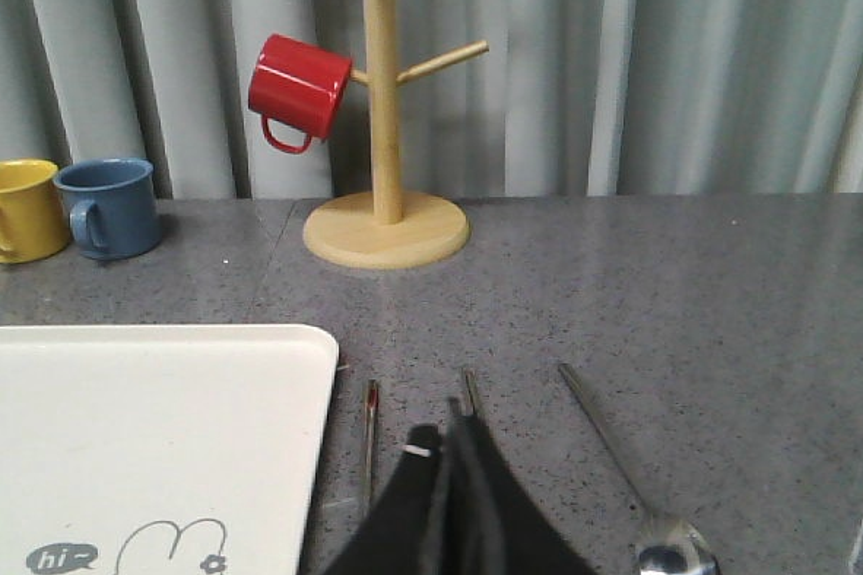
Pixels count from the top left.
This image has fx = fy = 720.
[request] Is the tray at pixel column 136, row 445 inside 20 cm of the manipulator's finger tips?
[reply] no
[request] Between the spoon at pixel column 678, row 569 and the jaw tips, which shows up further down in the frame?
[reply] the spoon at pixel column 678, row 569
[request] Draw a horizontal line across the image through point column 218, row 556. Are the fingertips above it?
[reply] yes
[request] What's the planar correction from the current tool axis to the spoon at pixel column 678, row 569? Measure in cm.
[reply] right 10.6 cm, then down 16.9 cm
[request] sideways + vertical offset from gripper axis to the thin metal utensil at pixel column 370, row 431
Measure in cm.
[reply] left 4.4 cm, then down 15.4 cm
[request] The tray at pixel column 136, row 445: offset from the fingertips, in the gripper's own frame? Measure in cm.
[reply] left 17.3 cm, then down 15.7 cm, then forward 24.7 cm
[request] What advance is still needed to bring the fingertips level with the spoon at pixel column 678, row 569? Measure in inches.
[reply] ~6.6 in
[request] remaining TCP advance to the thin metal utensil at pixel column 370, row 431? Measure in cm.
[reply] ~25.7 cm
